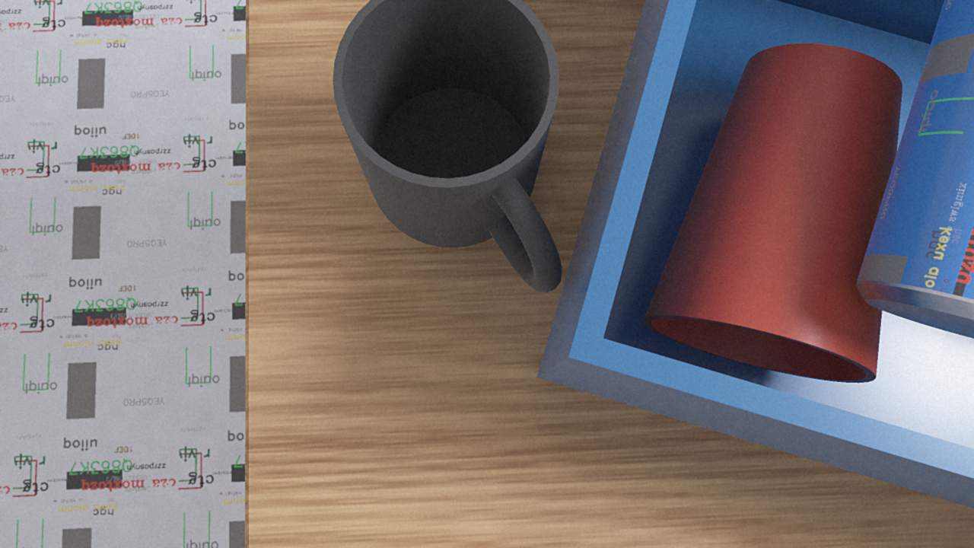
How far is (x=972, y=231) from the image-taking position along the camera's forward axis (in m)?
0.247

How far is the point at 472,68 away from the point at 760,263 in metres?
0.142

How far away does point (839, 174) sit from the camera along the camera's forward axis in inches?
11.92

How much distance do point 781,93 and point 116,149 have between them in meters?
1.002

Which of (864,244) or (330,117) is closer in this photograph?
(864,244)

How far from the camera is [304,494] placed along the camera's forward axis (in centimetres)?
36.0

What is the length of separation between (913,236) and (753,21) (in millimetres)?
169

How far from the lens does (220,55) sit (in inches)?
45.39

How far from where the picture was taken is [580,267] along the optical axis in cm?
30.5

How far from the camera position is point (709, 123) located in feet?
1.265

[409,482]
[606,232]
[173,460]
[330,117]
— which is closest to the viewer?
[606,232]

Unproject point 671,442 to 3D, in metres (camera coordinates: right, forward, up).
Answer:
(0.076, 0.366, -0.070)

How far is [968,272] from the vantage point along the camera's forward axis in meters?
0.246

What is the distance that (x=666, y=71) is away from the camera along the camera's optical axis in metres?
0.265

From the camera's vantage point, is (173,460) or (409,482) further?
(173,460)

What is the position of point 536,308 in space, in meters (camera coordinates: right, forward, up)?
(0.021, 0.374, -0.015)

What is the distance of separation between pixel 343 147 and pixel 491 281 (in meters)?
0.087
